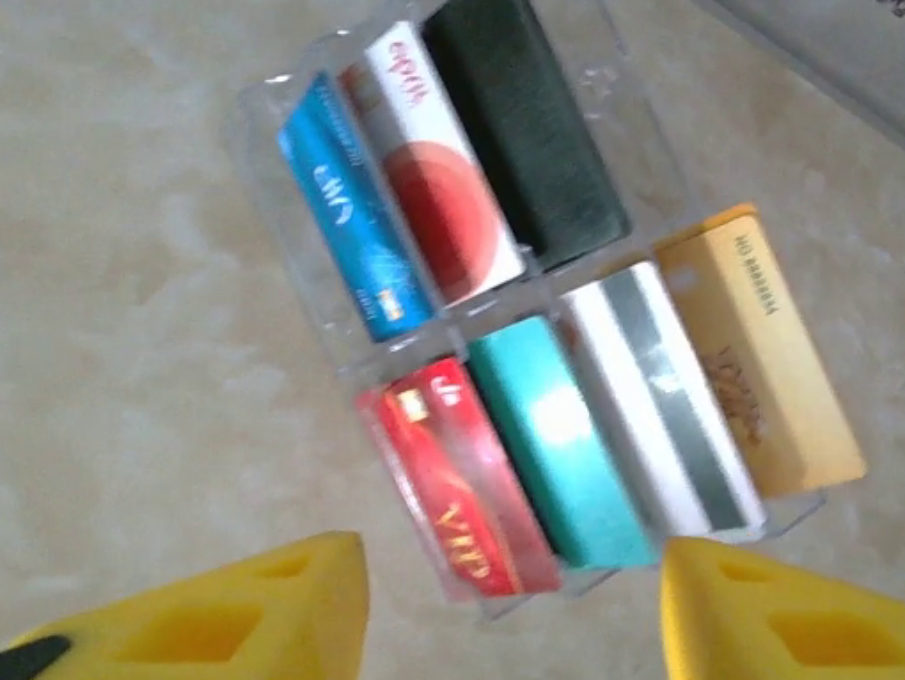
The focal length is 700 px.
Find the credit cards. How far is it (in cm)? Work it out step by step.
Position in the image: (538, 345)
Opposite edges: (502, 330), (610, 566)
Size in pixels = sqrt((610 - 502)^2 + (566 - 330)^2) = 260 px
Actual size ≈ 8.4 cm
Depth = focal length * actual size / size in pixels = 700 * 8.4 / 260 = 22.6 cm
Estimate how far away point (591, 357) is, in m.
0.213
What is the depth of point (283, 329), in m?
0.254
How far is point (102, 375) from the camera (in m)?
0.230
